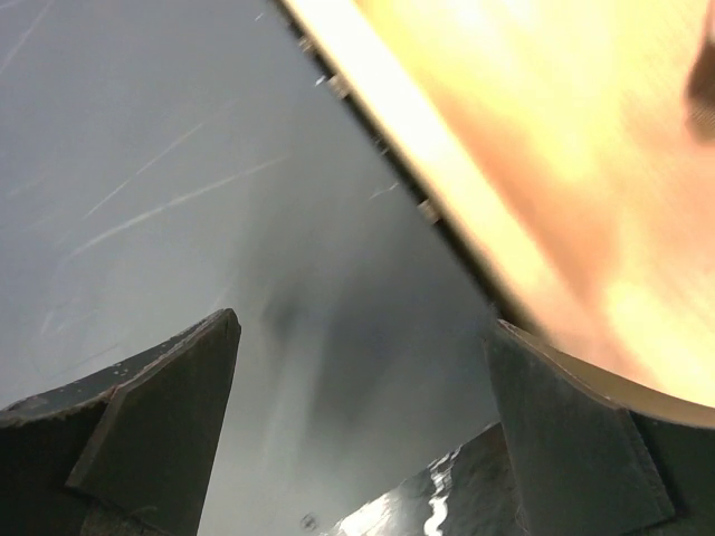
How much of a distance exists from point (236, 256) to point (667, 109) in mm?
183

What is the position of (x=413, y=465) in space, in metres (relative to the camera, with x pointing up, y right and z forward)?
(-0.068, 0.018, 0.154)

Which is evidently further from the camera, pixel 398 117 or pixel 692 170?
pixel 692 170

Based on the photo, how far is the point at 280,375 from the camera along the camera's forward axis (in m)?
0.162

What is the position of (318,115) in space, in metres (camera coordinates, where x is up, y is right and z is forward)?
(0.059, -0.016, 0.164)

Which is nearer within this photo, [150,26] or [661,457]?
[661,457]

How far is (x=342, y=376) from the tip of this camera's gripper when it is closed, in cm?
2.1

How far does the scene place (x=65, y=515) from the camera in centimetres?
6.8

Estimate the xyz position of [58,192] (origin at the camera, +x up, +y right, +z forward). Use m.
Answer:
(0.033, -0.126, 0.179)

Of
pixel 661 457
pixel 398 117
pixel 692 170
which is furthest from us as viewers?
pixel 692 170

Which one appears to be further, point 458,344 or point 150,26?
point 150,26

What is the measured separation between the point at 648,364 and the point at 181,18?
0.769 feet

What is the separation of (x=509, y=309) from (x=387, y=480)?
0.074m

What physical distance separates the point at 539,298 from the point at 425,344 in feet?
0.135

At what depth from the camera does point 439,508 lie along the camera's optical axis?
0.637 ft

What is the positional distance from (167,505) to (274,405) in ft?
0.216

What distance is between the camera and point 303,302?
0.162 metres

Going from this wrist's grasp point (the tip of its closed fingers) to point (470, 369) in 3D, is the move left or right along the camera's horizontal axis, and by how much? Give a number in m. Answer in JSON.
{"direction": "right", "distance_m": 0.040}

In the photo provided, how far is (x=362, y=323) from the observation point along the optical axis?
0.159 meters

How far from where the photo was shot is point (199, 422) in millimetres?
115

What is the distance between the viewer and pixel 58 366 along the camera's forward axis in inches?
6.95

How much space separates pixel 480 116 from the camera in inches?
7.32

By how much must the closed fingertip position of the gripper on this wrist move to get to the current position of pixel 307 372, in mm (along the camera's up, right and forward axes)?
(-17, -18, 12)

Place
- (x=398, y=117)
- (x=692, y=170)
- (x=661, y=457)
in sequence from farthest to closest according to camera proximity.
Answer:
1. (x=692, y=170)
2. (x=398, y=117)
3. (x=661, y=457)

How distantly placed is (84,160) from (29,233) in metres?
0.039

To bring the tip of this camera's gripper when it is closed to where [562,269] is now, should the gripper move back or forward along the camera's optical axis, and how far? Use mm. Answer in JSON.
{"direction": "forward", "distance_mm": 30}

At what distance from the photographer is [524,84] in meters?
0.184
